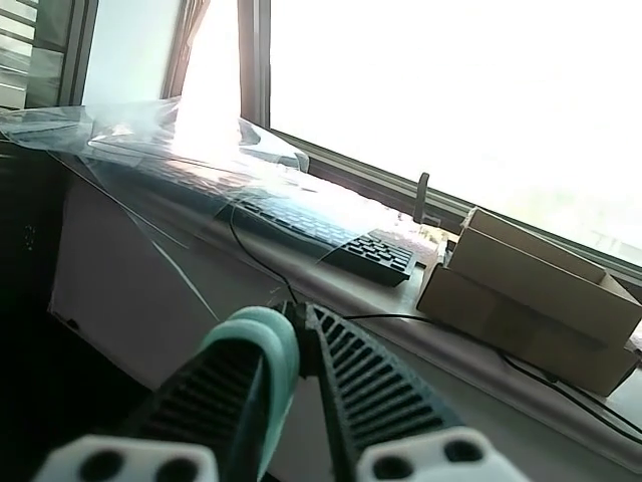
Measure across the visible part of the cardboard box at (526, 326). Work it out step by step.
True span ≈ 5.4 cm
Edge pixels: (514, 355), (534, 311)
Span in pixels = √((534 - 514)² + (355 - 311)²) = 48 px
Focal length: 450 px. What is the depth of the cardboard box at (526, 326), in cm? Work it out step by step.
Distance from the camera = focal length × true span / span in pixels = 450 × 5.4 / 48 = 50.6 cm
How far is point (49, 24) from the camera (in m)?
0.644
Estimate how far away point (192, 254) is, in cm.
62.3
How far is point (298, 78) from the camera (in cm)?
111.3
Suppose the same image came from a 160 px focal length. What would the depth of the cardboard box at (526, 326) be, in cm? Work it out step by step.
Distance from the camera = focal length × true span / span in pixels = 160 × 5.4 / 48 = 18.0 cm
